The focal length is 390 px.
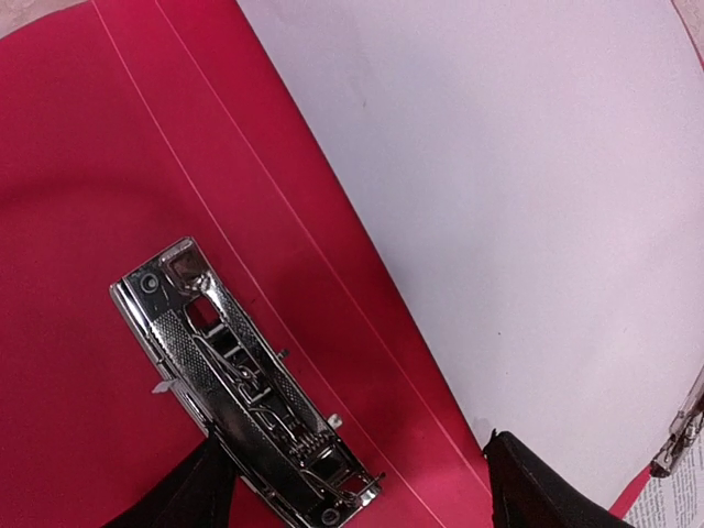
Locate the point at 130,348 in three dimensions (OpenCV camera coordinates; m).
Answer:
(-0.060, 0.022, 0.092)

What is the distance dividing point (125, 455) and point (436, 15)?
0.183 meters

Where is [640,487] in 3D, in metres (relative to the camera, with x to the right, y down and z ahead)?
(0.147, 0.114, 0.137)

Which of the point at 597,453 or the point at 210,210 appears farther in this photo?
the point at 597,453

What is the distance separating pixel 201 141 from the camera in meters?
0.105

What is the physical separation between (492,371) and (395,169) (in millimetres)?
73

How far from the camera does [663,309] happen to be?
0.142 metres

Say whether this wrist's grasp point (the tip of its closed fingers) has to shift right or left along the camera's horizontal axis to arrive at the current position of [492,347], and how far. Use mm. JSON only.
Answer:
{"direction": "right", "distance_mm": 45}

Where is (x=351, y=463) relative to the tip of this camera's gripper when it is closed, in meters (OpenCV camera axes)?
(-0.002, 0.006, 0.007)

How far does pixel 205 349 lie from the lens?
92mm

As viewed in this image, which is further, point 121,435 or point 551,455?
point 551,455

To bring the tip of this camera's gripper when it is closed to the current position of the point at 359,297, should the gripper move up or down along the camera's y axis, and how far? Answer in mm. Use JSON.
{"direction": "up", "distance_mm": 41}

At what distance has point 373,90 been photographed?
120 mm

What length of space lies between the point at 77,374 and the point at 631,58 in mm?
274

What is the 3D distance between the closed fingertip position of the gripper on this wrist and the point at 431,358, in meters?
0.039

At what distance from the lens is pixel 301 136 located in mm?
113

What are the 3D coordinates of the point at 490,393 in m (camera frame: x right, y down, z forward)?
(0.046, 0.043, 0.120)

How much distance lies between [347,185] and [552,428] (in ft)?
0.382

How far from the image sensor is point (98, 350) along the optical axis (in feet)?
0.293

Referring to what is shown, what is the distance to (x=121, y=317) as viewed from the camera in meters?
0.092

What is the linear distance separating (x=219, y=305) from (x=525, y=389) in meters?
0.105

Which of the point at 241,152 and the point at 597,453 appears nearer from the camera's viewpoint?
the point at 241,152

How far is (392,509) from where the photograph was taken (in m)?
0.109

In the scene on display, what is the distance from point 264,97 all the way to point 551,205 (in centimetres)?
10.7

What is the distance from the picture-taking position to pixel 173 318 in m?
0.091
